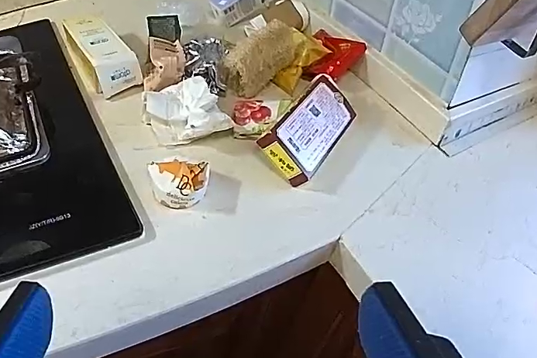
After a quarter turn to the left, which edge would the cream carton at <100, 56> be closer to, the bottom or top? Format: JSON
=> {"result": "bottom"}
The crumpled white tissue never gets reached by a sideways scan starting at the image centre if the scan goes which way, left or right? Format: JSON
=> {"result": "right"}
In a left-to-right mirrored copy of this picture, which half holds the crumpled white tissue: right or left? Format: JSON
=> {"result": "right"}
